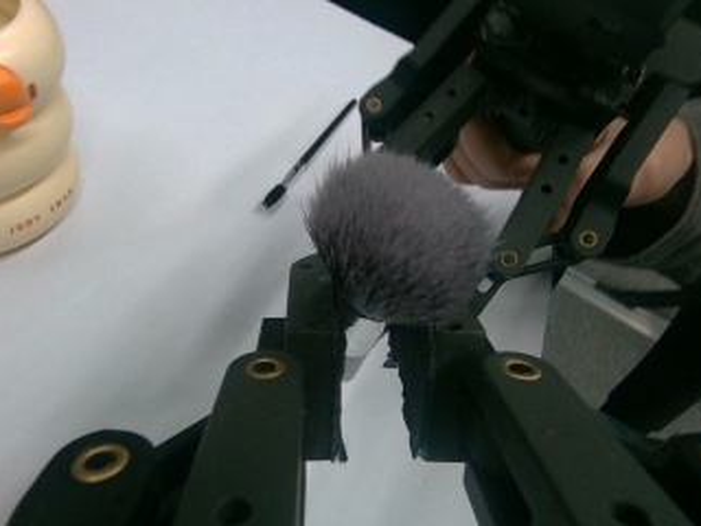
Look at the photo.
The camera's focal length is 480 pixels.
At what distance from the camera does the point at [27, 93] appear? Roughly 17.2cm from the viewpoint.
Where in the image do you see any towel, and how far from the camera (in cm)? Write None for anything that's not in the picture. None
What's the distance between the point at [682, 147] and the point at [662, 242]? Around 4.7cm, point to point.
